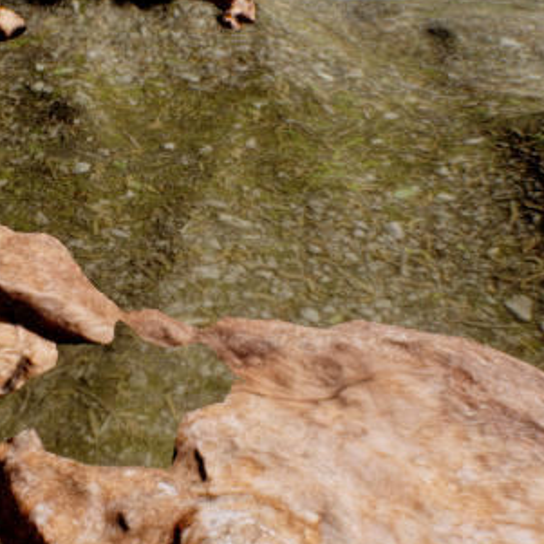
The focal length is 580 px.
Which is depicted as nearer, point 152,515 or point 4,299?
point 152,515

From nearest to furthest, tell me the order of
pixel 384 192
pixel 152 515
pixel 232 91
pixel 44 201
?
pixel 152 515, pixel 44 201, pixel 384 192, pixel 232 91

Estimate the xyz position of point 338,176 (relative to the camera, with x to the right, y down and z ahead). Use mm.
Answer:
(4048, -6298, 38875)

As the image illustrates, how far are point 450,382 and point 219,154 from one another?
21750 millimetres

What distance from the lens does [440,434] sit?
76.3 feet

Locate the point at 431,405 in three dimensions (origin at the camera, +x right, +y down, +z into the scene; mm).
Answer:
(5935, 5157, 24490)

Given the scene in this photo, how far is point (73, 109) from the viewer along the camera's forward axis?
41.9 meters

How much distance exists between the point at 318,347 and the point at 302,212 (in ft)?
36.6

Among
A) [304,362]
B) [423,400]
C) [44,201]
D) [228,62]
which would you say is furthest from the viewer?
[228,62]

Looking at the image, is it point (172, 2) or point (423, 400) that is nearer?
point (423, 400)

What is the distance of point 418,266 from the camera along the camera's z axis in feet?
109

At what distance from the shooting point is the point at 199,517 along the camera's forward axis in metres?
17.8

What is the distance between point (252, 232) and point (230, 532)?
1919cm

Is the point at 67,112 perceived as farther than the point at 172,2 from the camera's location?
No

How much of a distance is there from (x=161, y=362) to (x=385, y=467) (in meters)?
9.98

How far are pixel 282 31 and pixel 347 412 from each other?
43.4 metres

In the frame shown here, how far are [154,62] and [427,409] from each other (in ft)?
127

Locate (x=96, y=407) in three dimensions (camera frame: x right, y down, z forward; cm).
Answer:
(-732, 562, 2331)

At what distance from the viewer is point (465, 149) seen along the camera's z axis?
41671mm

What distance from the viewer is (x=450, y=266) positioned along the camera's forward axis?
109 feet

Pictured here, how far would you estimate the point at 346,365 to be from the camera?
86.4ft

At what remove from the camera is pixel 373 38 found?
2628 inches

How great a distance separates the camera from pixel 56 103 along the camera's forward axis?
4273 cm
